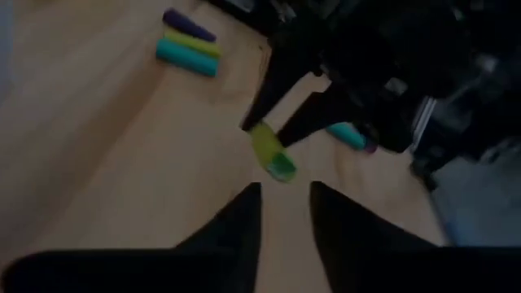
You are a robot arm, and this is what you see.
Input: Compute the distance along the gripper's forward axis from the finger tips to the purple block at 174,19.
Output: 31.4 centimeters
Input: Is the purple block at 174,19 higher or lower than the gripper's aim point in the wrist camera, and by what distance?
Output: up 10.2 centimeters
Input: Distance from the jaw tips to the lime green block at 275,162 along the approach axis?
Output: 6.6 centimeters
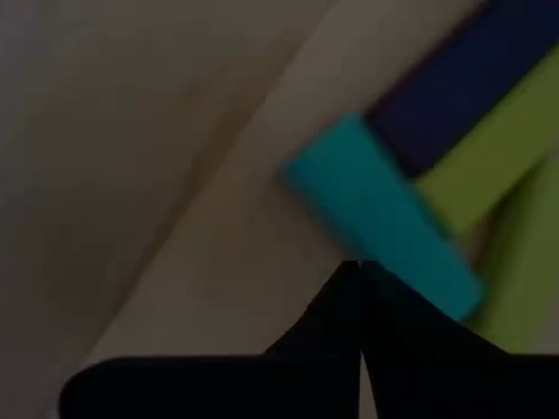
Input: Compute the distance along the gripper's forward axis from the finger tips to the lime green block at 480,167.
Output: 2.5 centimeters
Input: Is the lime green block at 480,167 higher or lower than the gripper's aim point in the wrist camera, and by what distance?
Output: up 2.7 centimeters
